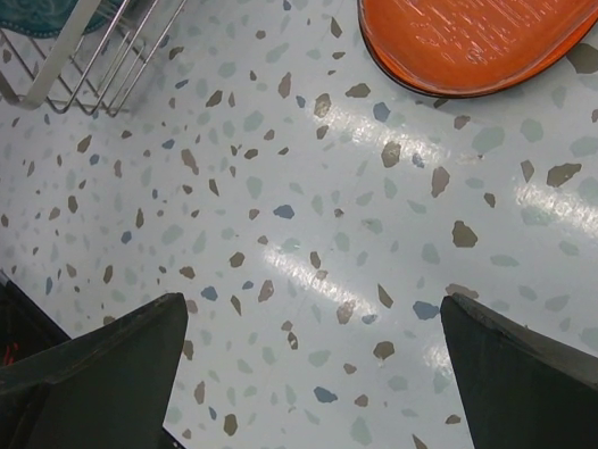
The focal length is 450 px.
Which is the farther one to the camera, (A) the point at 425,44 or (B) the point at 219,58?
(B) the point at 219,58

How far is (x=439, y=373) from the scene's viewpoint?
29.2 cm

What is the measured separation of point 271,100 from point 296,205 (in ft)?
0.30

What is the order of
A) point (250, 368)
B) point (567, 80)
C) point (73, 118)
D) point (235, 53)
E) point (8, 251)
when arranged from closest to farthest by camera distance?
point (567, 80) < point (250, 368) < point (235, 53) < point (73, 118) < point (8, 251)

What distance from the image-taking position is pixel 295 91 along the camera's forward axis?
368 millimetres

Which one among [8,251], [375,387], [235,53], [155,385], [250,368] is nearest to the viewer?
[155,385]

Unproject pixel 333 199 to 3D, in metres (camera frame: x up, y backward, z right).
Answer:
(0.019, -0.342, 0.027)

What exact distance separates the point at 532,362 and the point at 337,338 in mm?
255

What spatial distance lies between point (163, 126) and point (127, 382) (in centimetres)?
37.1

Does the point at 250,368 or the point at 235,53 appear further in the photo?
the point at 235,53

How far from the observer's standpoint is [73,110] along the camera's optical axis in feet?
1.68

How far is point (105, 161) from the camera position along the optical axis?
479 millimetres

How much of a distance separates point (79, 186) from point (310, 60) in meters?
0.30

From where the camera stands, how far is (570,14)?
0.816 ft

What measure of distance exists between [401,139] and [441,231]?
0.07 m

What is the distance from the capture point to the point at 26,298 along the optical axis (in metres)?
0.53

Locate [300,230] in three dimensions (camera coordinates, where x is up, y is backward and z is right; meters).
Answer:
(-0.005, -0.355, 0.002)

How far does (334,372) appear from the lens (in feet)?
1.08

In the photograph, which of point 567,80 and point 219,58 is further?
point 219,58

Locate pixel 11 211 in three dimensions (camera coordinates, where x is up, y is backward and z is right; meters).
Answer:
(0.015, -0.561, -0.354)

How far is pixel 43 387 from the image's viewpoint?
2.89 inches

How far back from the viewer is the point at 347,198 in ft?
1.10
